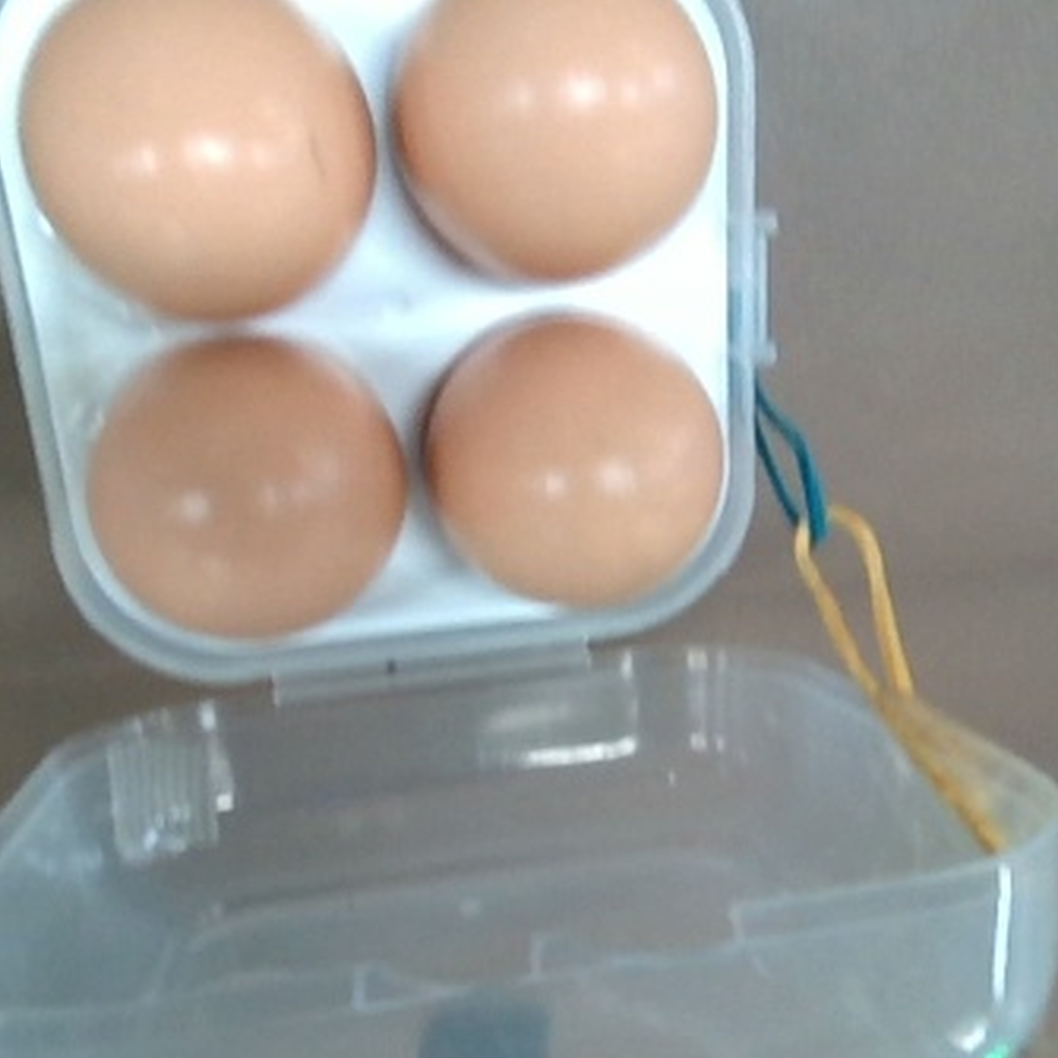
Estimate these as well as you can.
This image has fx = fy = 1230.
Query: To pick up the egg at (194, 124), how wide is it across?
Result: roughly 43 millimeters
Query: Depth reading at the egg at (194, 124)?
Result: roughly 137 millimeters
